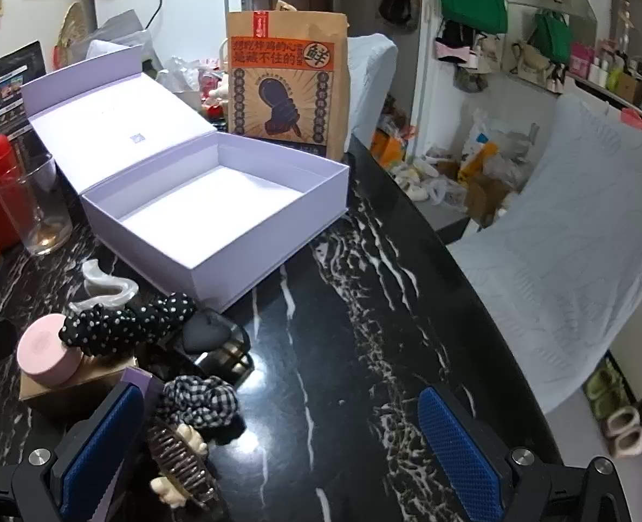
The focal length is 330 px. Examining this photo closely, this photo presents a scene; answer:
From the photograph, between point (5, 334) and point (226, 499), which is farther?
point (226, 499)

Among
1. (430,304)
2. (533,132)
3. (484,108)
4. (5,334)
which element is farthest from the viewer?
(484,108)

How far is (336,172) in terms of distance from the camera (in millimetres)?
344

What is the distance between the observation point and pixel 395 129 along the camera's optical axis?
2022 millimetres

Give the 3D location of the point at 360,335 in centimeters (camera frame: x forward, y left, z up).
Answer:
(25.7, -3.2, -5.8)

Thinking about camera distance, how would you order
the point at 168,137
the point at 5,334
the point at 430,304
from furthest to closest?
the point at 168,137 → the point at 430,304 → the point at 5,334

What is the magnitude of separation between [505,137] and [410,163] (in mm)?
677

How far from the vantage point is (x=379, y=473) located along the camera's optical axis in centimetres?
17.4

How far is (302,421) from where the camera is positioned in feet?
0.65

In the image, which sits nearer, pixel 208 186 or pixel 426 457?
pixel 426 457

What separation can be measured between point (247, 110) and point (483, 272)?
0.62m

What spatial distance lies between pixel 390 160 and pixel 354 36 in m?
1.73

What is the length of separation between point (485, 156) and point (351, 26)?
205.3cm

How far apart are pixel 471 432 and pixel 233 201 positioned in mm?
370

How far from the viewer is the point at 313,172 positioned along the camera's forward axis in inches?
15.34

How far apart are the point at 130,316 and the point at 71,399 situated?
7.9 centimetres

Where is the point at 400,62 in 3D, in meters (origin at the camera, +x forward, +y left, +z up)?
(2.033, -0.596, 1.409)

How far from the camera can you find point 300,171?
1.313 ft

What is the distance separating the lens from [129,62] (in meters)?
0.43

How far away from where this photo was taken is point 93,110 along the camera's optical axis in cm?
37.2

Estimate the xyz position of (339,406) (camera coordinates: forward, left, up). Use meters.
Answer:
(0.210, -0.014, -0.097)

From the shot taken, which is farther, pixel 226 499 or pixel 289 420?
pixel 289 420

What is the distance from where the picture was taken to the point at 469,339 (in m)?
0.26
